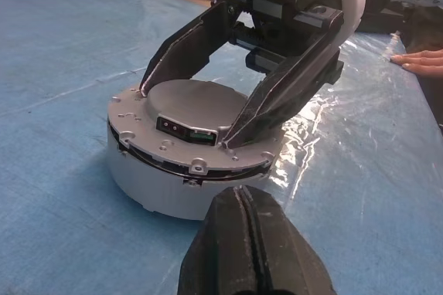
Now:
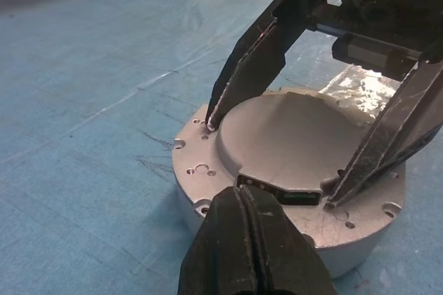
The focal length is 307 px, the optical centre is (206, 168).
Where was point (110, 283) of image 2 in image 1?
[68, 234]
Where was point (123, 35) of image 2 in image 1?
[83, 33]
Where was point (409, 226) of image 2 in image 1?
[314, 208]
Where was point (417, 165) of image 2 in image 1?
[324, 168]
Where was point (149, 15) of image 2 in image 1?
[109, 20]
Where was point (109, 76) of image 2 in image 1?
[69, 65]
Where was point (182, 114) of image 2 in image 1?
hidden
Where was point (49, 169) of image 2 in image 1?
[6, 137]
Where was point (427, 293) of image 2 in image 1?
[322, 251]
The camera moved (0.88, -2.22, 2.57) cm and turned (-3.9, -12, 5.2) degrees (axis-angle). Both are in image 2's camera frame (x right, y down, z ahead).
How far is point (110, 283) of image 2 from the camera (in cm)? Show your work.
Match in image 1: (68, 234)
Lens distortion: small
Without the rotation = (68, 234) rotated by (3.9, 12, -5.2) degrees = (146, 217)
Shift in y = 217 - 283 = -66 px
Pixels from centre = 217 - 168 = 49 px
Depth = (focal length * move down - pixels from centre * move ahead) / shift = (307 * (-2.22) - 49 * 2.57) / (-66) = (-681.54 - 125.93) / (-66) = -807.47 / (-66) = 12.2 cm
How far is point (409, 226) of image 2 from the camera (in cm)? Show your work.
Match in image 1: (314, 208)
Lens distortion: small
Without the rotation = (314, 208) rotated by (3.9, 12, -5.2) degrees = (395, 176)
Shift in y = 176 - 226 = -50 px
Pixels from centre = 176 - 168 = 8 px
Depth = (focal length * move down - pixels from centre * move ahead) / shift = (307 * (-2.22) - 8 * 2.57) / (-50) = (-681.54 - 20.56) / (-50) = -702.1 / (-50) = 14.0 cm
